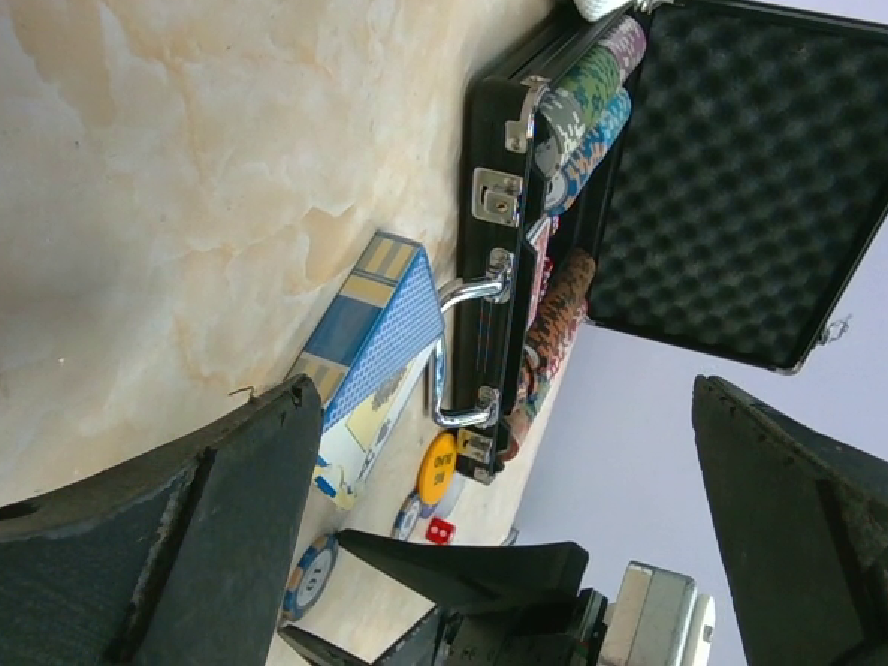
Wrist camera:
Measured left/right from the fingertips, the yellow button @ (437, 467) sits 4.5 cm to the left.
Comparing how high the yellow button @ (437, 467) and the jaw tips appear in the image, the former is lower.
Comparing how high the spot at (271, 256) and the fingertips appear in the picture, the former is higher.
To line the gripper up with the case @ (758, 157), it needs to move 19.0 cm to the right.
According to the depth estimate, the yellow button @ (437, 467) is 42.7 cm from the camera.
